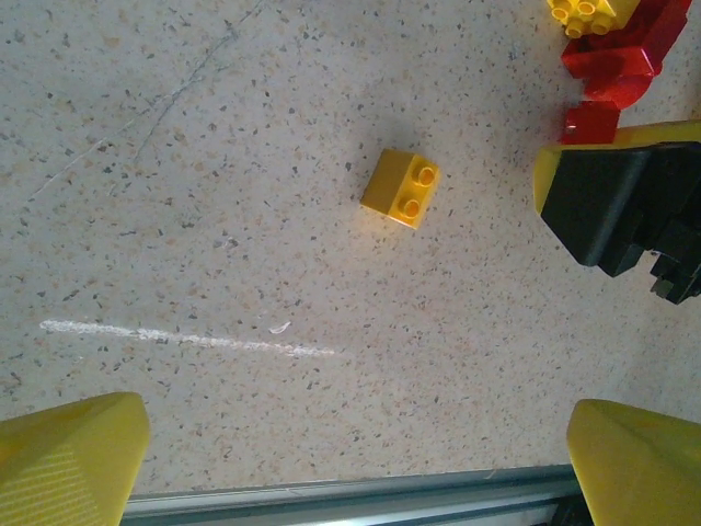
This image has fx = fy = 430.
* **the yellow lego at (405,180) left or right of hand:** right
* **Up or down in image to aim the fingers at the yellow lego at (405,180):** up
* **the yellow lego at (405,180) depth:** 197 mm
